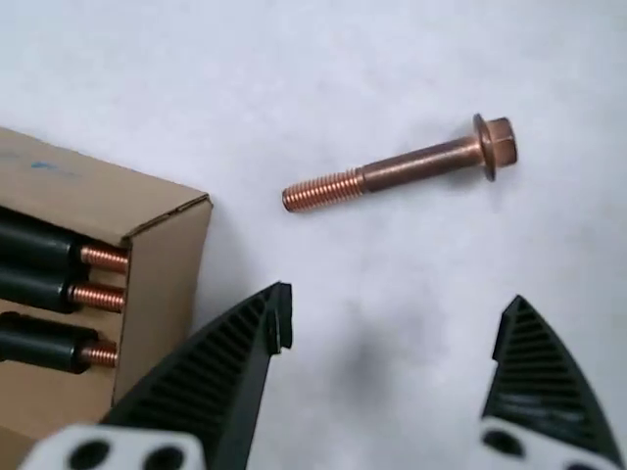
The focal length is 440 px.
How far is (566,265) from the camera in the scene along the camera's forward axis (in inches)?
5.94

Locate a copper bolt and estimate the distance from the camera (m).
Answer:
(402, 166), 0.144 m

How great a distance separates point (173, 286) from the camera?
0.154 meters

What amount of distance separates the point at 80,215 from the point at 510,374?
111 millimetres

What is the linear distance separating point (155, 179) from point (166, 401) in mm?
99

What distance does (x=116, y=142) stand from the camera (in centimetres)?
16.8

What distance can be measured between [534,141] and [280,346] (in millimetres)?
102

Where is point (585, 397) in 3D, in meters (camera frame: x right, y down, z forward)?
(0.053, 0.031, 0.086)

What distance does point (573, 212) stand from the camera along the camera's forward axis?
5.75 inches

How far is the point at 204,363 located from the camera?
0.321 feet

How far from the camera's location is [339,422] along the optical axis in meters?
0.184

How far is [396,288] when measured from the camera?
16.4cm

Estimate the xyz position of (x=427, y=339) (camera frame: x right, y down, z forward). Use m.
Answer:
(0.043, 0.039, 0.167)

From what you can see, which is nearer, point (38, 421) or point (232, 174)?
point (232, 174)

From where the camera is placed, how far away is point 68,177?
0.139m

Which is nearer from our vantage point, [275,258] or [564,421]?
[564,421]

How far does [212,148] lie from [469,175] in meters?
0.091

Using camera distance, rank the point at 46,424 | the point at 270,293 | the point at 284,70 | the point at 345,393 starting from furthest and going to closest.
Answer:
1. the point at 46,424
2. the point at 345,393
3. the point at 284,70
4. the point at 270,293
